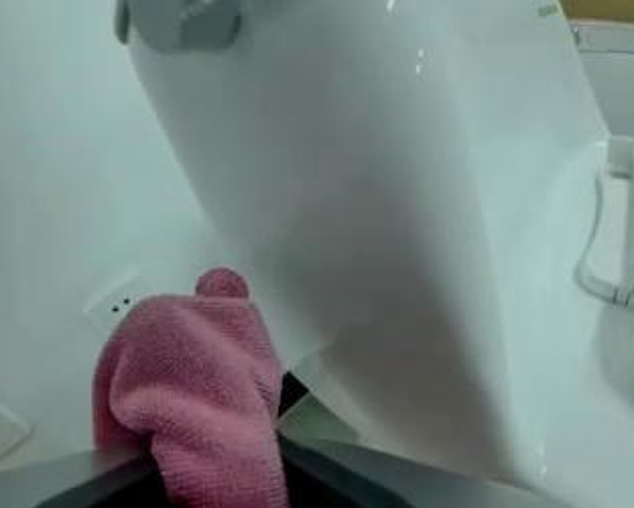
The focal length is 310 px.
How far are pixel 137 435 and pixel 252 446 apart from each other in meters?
0.04

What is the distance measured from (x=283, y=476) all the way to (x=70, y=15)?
1.356 ft

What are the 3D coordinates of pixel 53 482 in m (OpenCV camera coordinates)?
(-0.057, 0.054, 0.042)

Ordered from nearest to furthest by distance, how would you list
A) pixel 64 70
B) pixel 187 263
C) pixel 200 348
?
pixel 200 348 → pixel 64 70 → pixel 187 263

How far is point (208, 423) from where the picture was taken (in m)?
0.07

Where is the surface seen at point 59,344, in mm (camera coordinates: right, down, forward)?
(-288, 103, 259)

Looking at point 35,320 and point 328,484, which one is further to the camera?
point 35,320

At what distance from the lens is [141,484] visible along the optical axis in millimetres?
54

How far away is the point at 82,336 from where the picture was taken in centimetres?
27.7

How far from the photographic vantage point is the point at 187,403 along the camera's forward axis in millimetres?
73

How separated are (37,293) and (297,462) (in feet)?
1.09

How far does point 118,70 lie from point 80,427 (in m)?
0.45

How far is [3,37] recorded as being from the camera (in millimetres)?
164

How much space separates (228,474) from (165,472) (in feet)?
0.06

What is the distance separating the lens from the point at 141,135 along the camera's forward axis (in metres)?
0.29

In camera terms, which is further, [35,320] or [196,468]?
[35,320]

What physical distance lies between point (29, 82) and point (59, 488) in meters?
0.35

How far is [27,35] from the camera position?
7.15 inches

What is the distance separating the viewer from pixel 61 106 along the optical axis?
22.4 centimetres

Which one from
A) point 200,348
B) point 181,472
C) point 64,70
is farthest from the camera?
point 64,70

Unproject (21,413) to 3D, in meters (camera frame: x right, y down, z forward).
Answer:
(-0.346, 0.196, 0.228)

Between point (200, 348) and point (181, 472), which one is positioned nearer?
point (181, 472)

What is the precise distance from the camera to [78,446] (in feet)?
0.94
